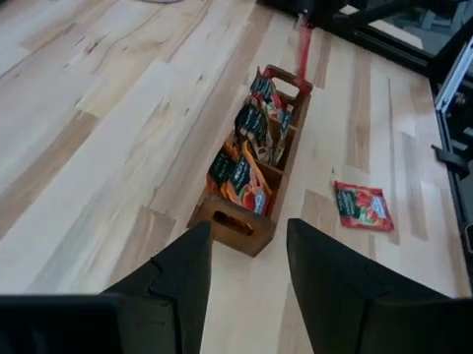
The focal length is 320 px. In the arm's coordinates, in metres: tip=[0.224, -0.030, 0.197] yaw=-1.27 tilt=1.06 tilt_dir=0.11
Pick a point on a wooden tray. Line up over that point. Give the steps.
Wooden tray: at (217, 210)
Going straight down, the gripper lands at: (157, 351)
Gap right in the picture ≈ 0.031 m
Gap up in the picture ≈ 0.107 m
Picture right, in the arm's axes = (cos(yaw), sin(yaw)) = (cos(-1.27), sin(-1.27)) = (0.296, -0.955)
Picture up, in the arm's axes = (-sin(yaw), cos(yaw)) = (0.955, 0.296)
Move = gap right · picture right + gap up · picture up = 0.031 · (0.296, -0.955) + 0.107 · (0.955, 0.296) = (0.111, 0.002) m
Target = tip + move = (0.224, -0.030) + (0.111, 0.002) = (0.335, -0.028) m
Distance to move = √(0.111² + 0.002²) = 0.111 m
Lined up before moving (within 0.02 m)? 0.111 ≥ 0.02, so no
